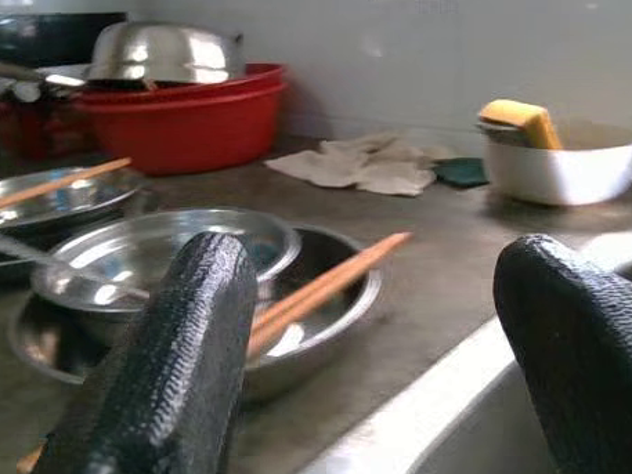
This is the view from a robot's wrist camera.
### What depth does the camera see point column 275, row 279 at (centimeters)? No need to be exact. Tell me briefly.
Point column 275, row 279 is at a depth of 31 cm.

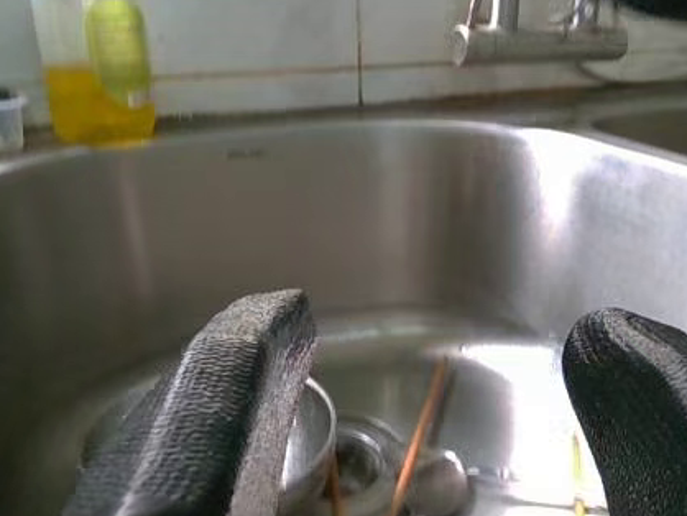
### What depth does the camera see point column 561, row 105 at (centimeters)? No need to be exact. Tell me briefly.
Point column 561, row 105 is at a depth of 60 cm.

